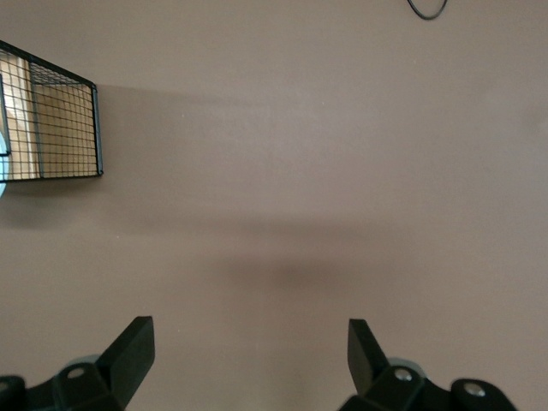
Q: Tell me the distance from the viewpoint to the spot at pixel x=193, y=279. Tell me briefly.
A: The camera is 59.9 centimetres from the spot at pixel x=193, y=279.
Q: I need to know: is the spot at pixel x=189, y=341 over 110 centimetres from the camera? Write 1 for yes and 0 for no.
A: 0
Q: Now find how far the spot at pixel x=372, y=211 is from the spot at pixel x=123, y=277. Tell me briefly.
A: Roughly 46.2 centimetres in a straight line.
Q: Tell me the distance between the spot at pixel x=40, y=355 and the spot at pixel x=189, y=341. Tell me briefly.
A: Somewhere around 28.8 centimetres.
Q: The spot at pixel x=108, y=324: less than 27 centimetres from camera? Write 1 for yes and 0 for no.
A: 0
Q: So how far away from us is the spot at pixel x=372, y=211 in this picture? Tell me briefly.
A: 57.7 centimetres from the camera.
Q: I'd like the distance from the camera to the spot at pixel x=14, y=242. Tell me briefly.
A: 59.5 centimetres, roughly.
Q: Are the camera and the spot at pixel x=123, y=277 separated by more than 100 centimetres? Write 1 for yes and 0 for no.
A: 0
